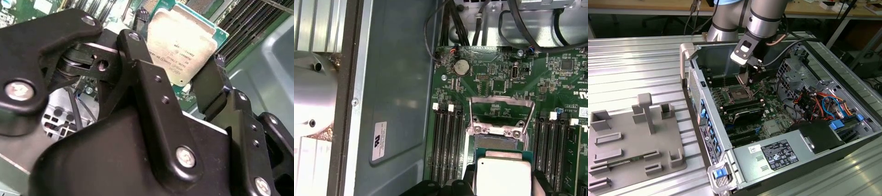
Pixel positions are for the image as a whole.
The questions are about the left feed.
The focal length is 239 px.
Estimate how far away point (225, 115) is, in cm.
11.8
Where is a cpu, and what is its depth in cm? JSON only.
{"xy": [182, 40], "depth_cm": 14.3}
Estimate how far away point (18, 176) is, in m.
0.060
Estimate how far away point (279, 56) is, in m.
0.208
